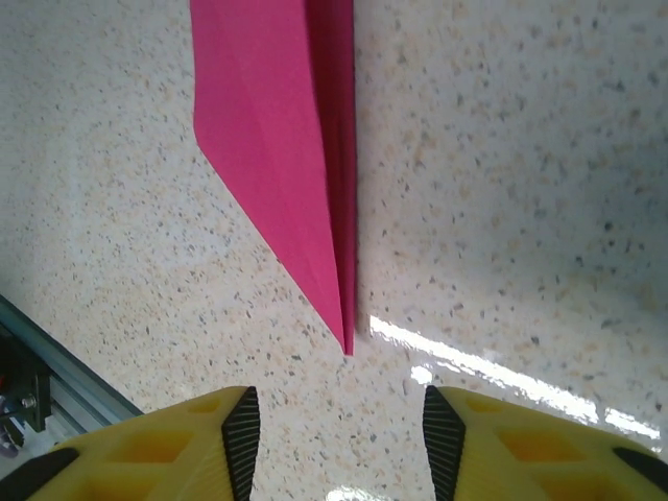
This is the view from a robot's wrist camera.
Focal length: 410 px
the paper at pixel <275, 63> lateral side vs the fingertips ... Left.
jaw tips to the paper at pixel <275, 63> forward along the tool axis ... 0.115m.
